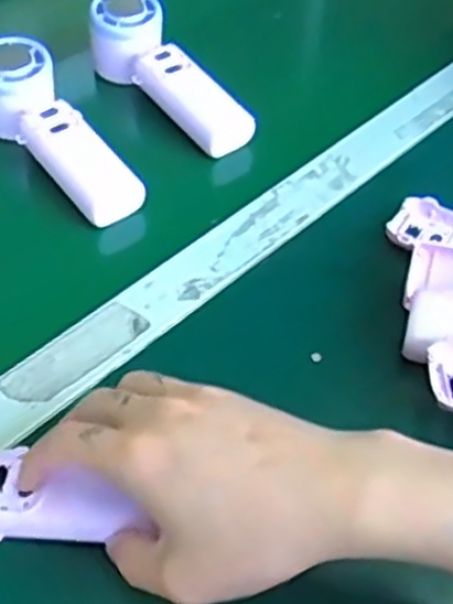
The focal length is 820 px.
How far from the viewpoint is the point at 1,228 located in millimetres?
903

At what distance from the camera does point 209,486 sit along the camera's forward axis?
33.1cm

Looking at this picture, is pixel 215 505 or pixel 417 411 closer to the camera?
pixel 215 505

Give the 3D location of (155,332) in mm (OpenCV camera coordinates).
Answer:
(-42, 18, 488)

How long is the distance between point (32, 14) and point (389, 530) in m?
0.65

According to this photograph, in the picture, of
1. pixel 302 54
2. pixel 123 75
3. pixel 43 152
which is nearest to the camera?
pixel 43 152

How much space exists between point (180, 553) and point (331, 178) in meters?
0.32

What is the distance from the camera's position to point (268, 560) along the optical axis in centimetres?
32.6

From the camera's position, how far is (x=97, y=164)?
545 mm

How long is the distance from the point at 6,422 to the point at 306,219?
0.23 metres

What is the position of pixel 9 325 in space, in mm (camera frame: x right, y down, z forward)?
(-255, 28, 970)

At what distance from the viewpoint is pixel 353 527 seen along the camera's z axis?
12.38 inches

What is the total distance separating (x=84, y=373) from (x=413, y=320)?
18.8 centimetres

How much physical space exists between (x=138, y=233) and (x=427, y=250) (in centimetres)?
19.3

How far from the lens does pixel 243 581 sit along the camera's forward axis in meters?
0.33

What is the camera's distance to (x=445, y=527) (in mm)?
307

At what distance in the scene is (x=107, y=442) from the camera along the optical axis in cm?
34.6

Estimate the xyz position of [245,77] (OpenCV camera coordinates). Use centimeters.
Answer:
(2.7, -31.9, 115.3)

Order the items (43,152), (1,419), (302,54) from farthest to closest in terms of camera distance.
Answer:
(302,54) > (43,152) > (1,419)

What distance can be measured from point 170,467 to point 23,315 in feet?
2.20

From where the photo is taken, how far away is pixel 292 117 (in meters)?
1.17

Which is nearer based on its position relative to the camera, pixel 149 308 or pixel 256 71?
pixel 149 308

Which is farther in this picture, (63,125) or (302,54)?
(302,54)
